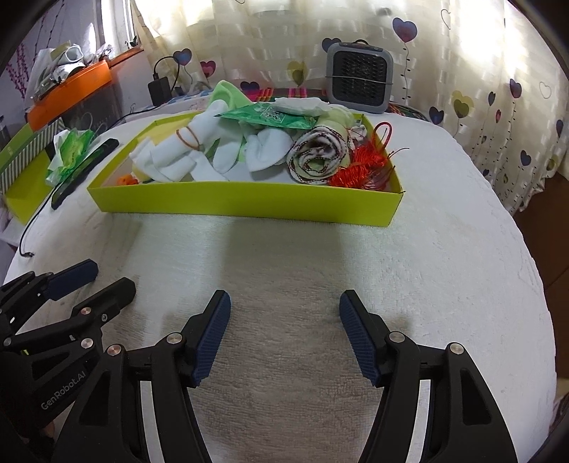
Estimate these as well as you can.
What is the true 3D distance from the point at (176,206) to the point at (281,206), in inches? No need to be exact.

Roughly 3 inches.

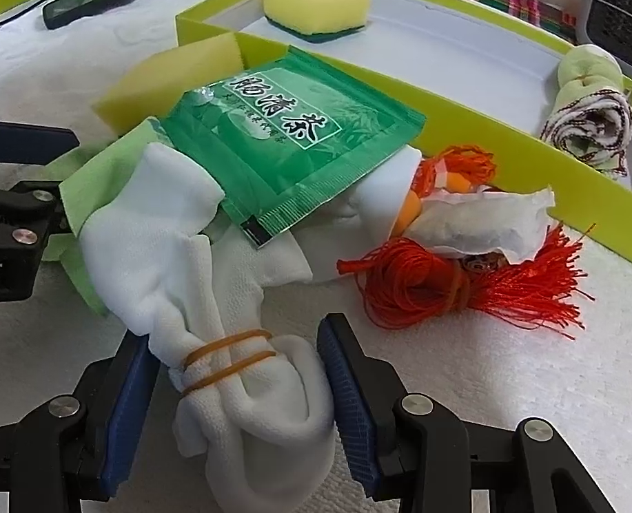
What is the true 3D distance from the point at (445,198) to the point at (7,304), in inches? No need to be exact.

Roughly 7 inches.

